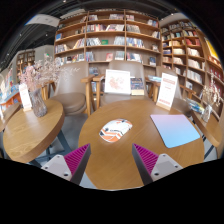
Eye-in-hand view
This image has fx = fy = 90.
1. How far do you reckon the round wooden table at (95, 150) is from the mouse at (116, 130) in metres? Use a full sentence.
In the real scene, the round wooden table at (95, 150) and the mouse at (116, 130) are separated by 0.09m, point to point.
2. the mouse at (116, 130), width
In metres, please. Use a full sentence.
For the mouse at (116, 130), the width is 0.06m.
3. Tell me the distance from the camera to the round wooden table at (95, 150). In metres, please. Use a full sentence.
Relative to the camera, the round wooden table at (95, 150) sits at a depth of 0.24m.
